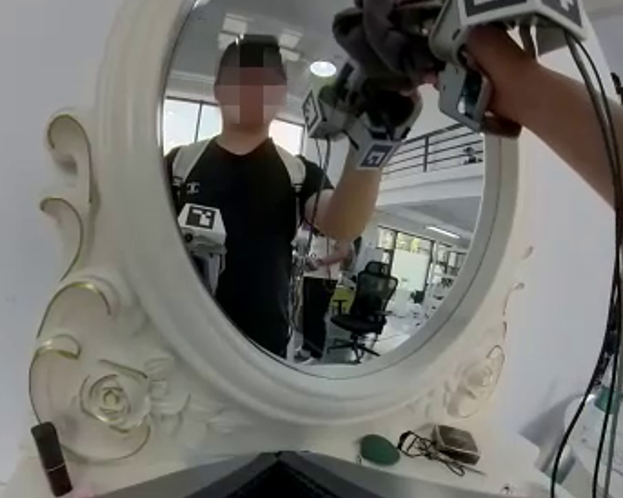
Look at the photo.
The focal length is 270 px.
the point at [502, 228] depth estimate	0.387 meters
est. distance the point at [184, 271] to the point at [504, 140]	0.480 meters
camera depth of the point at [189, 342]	0.199 meters
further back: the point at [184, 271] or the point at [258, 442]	the point at [258, 442]
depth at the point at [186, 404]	0.208 meters
